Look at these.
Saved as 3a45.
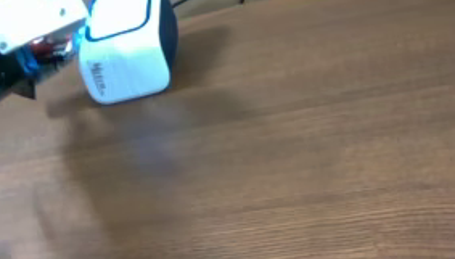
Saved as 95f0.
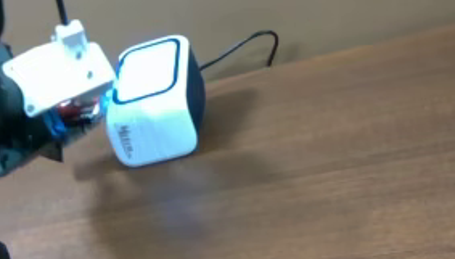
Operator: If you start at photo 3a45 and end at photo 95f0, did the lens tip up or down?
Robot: Up
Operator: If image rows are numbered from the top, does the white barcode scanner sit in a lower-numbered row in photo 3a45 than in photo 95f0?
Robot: Yes
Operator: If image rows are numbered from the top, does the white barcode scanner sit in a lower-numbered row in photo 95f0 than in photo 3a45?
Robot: No
